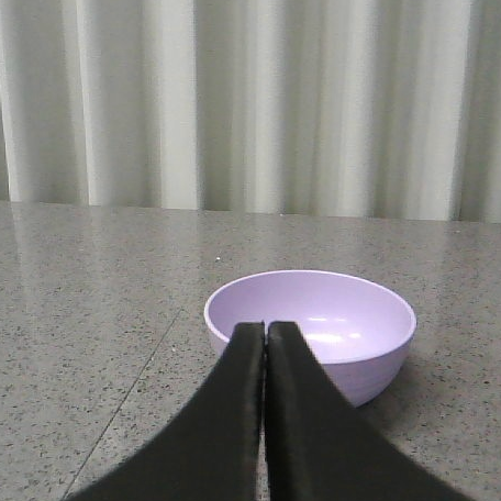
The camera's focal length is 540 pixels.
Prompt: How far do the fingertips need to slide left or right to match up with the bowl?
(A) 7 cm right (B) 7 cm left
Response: (A) 7 cm right

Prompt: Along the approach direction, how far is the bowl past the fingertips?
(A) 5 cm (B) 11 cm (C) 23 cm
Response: (C) 23 cm

